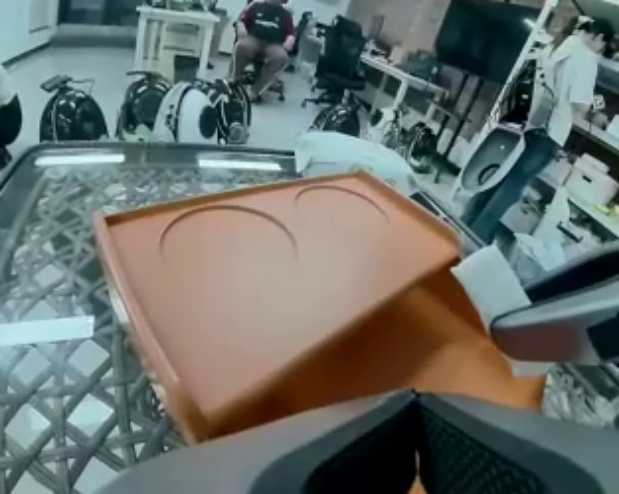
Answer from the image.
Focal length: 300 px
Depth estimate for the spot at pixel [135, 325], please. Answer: 124 millimeters.
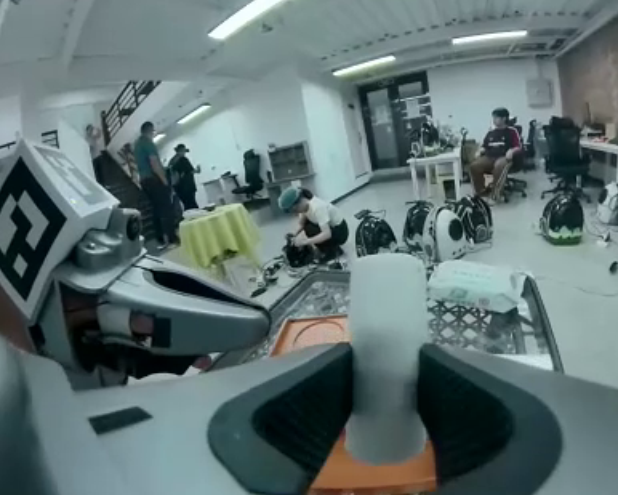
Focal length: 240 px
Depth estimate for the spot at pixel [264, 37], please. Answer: 2806 millimeters.
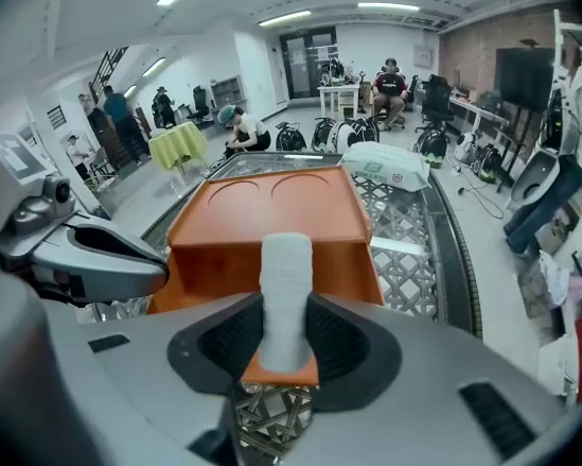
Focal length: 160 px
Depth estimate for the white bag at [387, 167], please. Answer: 268 millimeters.
